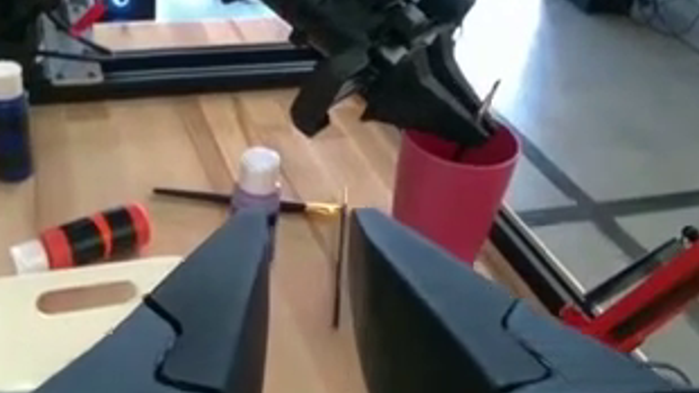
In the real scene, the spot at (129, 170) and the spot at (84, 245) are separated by 0.133 meters, point to point.
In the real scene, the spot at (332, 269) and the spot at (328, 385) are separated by 0.106 meters, point to point.
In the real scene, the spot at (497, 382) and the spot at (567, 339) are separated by 0.010 meters, point to point.
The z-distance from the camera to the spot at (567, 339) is 0.073 meters.
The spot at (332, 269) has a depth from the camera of 0.561 meters.
